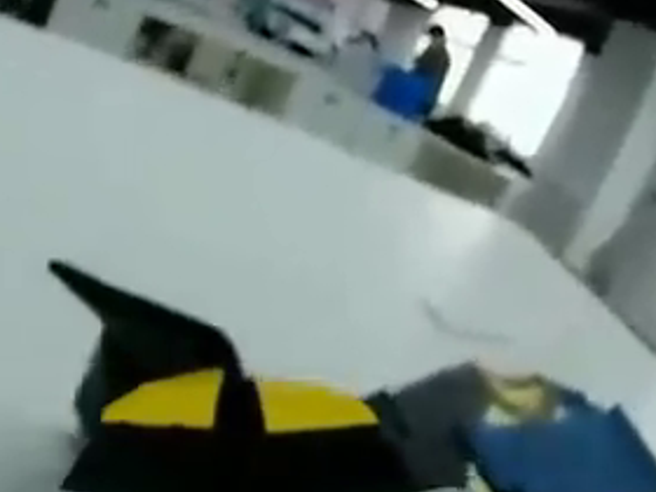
Prompt: From the point at [359, 66], how far is the point at [615, 33] in meters?
Response: around 3.03m

Prompt: how far away is the point at [570, 59] from the point at [413, 301]
Give it in meters.
Response: around 5.31m

Prompt: What distance separates the point at [401, 125] from the camera in meters?
Response: around 2.52m

Prompt: From this vantage point, how far off is the point at [570, 59] in meters?
Response: around 4.72m

Prompt: Depth to the point at [33, 369], please. Give it in meters.
Response: around 0.21m

Prompt: Along the viewing direction, how far away is the point at [359, 66] in meters?
Response: around 2.88m

Prompt: How far is the point at [439, 331] from me, looking through this camera in meters?
Response: around 0.50m

